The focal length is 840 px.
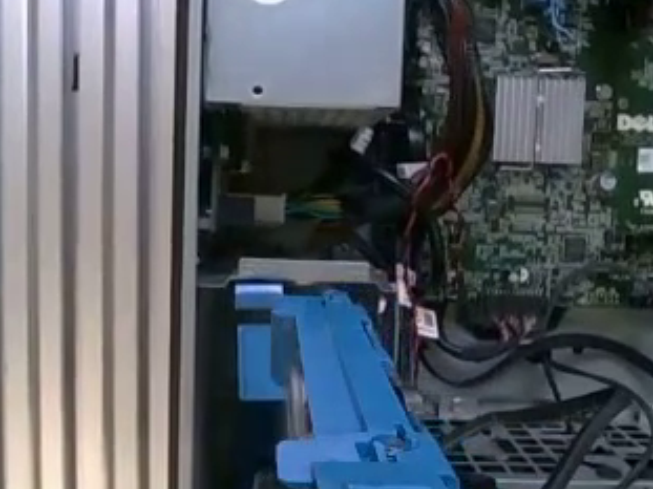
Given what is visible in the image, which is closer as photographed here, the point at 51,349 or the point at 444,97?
the point at 444,97

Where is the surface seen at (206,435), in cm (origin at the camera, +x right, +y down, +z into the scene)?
(-4.2, 6.6, 28.7)

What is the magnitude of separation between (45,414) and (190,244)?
23.0cm

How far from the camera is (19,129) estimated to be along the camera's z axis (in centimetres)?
43.5

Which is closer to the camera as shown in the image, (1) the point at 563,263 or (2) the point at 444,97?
(2) the point at 444,97

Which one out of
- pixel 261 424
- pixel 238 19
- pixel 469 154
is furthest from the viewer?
pixel 469 154

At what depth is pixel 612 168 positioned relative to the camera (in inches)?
16.73

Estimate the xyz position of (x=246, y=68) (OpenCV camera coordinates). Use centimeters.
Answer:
(-2.6, -5.6, 26.7)

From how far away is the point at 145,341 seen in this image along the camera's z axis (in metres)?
0.45

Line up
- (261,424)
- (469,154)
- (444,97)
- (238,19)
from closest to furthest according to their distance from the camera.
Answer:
(238,19)
(261,424)
(469,154)
(444,97)

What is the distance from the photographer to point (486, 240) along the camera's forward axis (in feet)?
1.38

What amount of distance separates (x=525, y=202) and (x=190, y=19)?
22.1 centimetres

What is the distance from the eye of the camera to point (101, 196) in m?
0.44

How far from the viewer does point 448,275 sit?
0.42 m

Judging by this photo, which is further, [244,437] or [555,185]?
[555,185]

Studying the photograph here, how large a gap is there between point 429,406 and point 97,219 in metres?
0.20

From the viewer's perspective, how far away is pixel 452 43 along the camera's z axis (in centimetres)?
34.4

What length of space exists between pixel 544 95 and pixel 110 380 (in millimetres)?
271

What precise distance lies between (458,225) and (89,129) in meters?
0.20

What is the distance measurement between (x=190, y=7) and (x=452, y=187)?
0.482 feet

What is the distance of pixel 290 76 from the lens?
268 mm

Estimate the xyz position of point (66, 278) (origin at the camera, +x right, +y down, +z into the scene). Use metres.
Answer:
(-0.140, 0.018, 0.442)

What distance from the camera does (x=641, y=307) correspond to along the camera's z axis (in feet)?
1.42
